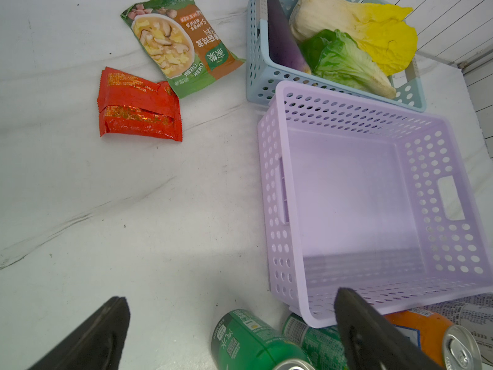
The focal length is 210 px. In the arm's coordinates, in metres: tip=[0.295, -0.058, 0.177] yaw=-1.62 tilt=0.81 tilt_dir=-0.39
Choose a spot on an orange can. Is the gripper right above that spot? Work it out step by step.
Orange can: pixel (444, 341)
Going straight down, the gripper lands at: (171, 270)
Gap right in the picture ≈ 0.242 m
Gap up in the picture ≈ -0.057 m
Picture right, in the arm's axes = (cos(yaw), sin(yaw)) = (cos(-1.62), sin(-1.62)) = (-0.049, -0.999)
Picture up, in the arm's axes = (-sin(yaw), cos(yaw)) = (0.999, -0.049)
Move = gap right × picture right + gap up × picture up = 0.242 × (-0.049, -0.999) + (-0.057) × (0.999, -0.049) = (-0.069, -0.239) m
New position = tip + move = (0.295, -0.058) + (-0.069, -0.239) = (0.226, -0.297) m
Distance to move = √((-0.069)² + (-0.239)²) = 0.249 m
Lined up (within 0.02 m)? 0.249 ≥ 0.02, so no
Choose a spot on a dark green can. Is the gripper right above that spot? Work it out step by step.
Dark green can: pixel (249, 344)
Going straight down, the gripper lands at: (171, 270)
Gap right in the picture ≈ 0.059 m
Gap up in the picture ≈ -0.052 m
Picture right, in the arm's axes = (cos(yaw), sin(yaw)) = (cos(-1.62), sin(-1.62)) = (-0.049, -0.999)
Picture up, in the arm's axes = (-sin(yaw), cos(yaw)) = (0.999, -0.049)
Move = gap right × picture right + gap up × picture up = 0.059 × (-0.049, -0.999) + (-0.052) × (0.999, -0.049) = (-0.055, -0.056) m
New position = tip + move = (0.295, -0.058) + (-0.055, -0.056) = (0.240, -0.114) m
Distance to move = √((-0.055)² + (-0.056)²) = 0.078 m
Lined up (within 0.02 m)? 0.078 ≥ 0.02, so no
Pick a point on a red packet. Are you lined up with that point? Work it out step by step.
Red packet: pixel (138, 104)
Going straight down, the gripper lands at: (171, 270)
Gap right in the picture ≈ -0.053 m
Gap up in the picture ≈ 0.180 m
Picture right, in the arm's axes = (cos(yaw), sin(yaw)) = (cos(-1.62), sin(-1.62)) = (-0.049, -0.999)
Picture up, in the arm's axes = (-sin(yaw), cos(yaw)) = (0.999, -0.049)
Move = gap right × picture right + gap up × picture up = -0.053 × (-0.049, -0.999) + 0.180 × (0.999, -0.049) = (0.182, 0.044) m
New position = tip + move = (0.295, -0.058) + (0.182, 0.044) = (0.477, -0.014) m
Distance to move = √(0.182² + 0.044²) = 0.187 m
Lined up (within 0.02 m)? 0.187 ≥ 0.02, so no
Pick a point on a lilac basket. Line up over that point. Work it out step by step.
Lilac basket: pixel (372, 220)
Going straight down, the gripper lands at: (171, 270)
Gap right in the picture ≈ 0.334 m
Gap up in the picture ≈ 0.066 m
Picture right, in the arm's axes = (cos(yaw), sin(yaw)) = (cos(-1.62), sin(-1.62)) = (-0.049, -0.999)
Picture up, in the arm's axes = (-sin(yaw), cos(yaw)) = (0.999, -0.049)
Move = gap right × picture right + gap up × picture up = 0.334 × (-0.049, -0.999) + 0.066 × (0.999, -0.049) = (0.050, -0.337) m
New position = tip + move = (0.295, -0.058) + (0.050, -0.337) = (0.345, -0.395) m
Distance to move = √(0.050² + (-0.337)²) = 0.341 m
Lined up already (within 0.02 m)? 0.341 ≥ 0.02, so no
